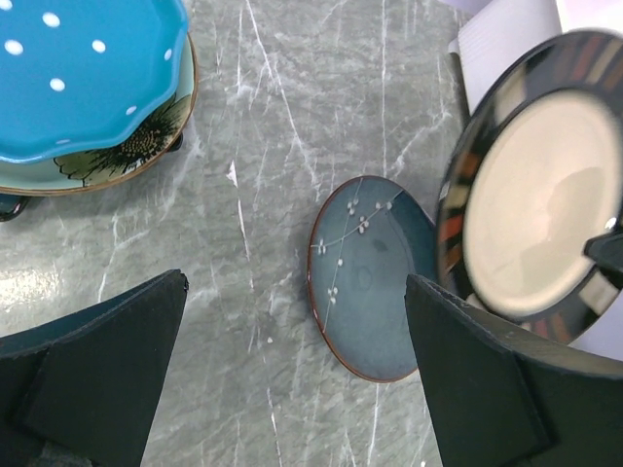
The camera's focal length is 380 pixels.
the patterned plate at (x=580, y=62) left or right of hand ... right
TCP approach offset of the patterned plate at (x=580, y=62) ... 0.150 meters
